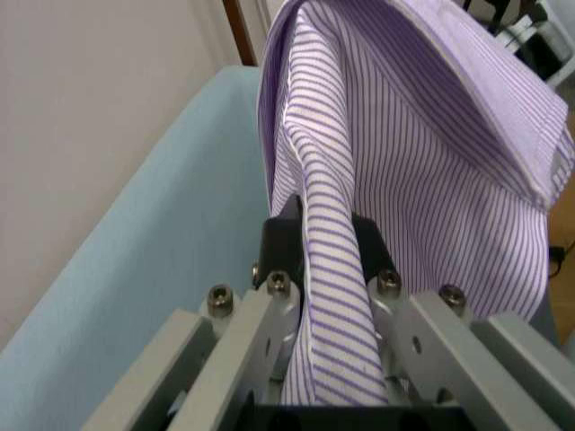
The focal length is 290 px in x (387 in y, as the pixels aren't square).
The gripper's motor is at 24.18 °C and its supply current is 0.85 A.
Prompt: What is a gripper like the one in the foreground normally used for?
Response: It is used for grasping and holding objects so they can be moved.

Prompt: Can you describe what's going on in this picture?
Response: A robotic gripper with grey metal arms and dark fingertips is pinching a piece of purple and white striped cloth. Behind it there is a smooth light blue surface next to a pale wall. Part of a brown floor and some dark items show at the right edge.

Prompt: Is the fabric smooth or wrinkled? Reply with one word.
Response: Wrinkled

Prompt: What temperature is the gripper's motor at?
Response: 24.18 °C

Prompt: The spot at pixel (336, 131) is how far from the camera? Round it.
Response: Looks like 13 cm.

